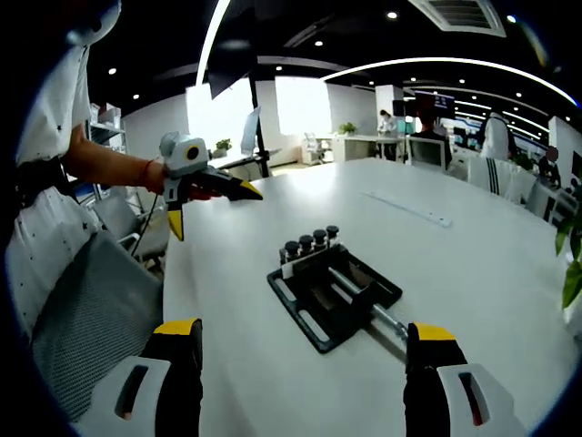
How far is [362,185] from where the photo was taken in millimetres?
640

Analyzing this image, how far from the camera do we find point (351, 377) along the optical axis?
0.482 ft

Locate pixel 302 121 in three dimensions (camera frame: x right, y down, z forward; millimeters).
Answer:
(58, -2925, 4494)

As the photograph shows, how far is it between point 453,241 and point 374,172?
566mm

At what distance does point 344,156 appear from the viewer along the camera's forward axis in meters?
3.732

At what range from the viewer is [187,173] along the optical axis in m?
0.261

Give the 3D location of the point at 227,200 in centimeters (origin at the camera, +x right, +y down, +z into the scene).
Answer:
(-25.6, -11.3, 64.4)

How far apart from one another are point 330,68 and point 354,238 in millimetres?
5475

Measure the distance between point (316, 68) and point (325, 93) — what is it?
2.638ft

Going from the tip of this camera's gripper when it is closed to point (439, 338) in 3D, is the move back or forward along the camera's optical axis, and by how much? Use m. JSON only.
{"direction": "back", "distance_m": 0.058}

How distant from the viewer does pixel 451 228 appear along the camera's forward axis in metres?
0.352

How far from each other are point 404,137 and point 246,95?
11.658 feet

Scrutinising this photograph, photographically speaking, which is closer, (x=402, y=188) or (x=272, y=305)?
(x=272, y=305)

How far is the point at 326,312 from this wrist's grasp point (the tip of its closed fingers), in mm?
85

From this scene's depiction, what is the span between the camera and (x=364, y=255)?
12.41 inches

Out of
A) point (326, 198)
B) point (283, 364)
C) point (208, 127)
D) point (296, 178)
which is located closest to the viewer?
point (283, 364)

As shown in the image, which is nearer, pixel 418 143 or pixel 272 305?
pixel 272 305

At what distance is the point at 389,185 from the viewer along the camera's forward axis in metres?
0.629

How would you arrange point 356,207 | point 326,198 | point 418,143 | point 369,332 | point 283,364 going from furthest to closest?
point 418,143, point 326,198, point 356,207, point 369,332, point 283,364

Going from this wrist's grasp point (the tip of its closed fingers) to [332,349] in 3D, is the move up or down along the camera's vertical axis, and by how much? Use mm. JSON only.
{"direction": "down", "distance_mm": 62}

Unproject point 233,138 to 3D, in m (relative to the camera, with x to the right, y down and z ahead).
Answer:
(-1.481, -2.075, 3.736)

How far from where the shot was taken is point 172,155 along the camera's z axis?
8.86 inches

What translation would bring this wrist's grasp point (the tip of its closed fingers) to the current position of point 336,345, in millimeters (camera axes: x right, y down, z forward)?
(35, 58, 53)

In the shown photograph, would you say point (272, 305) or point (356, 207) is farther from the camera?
point (356, 207)

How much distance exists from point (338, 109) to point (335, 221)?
573.7 centimetres

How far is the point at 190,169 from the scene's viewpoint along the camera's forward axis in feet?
0.838

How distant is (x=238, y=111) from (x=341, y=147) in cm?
241.5
